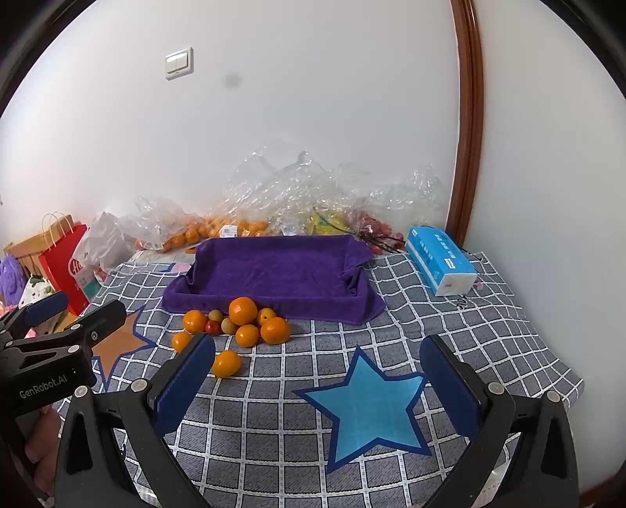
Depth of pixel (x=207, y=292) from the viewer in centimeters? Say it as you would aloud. forty-two centimetres
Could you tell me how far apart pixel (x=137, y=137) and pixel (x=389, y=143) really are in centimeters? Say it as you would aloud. seventy-four centimetres
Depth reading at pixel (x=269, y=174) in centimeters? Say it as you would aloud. fifty-six centimetres
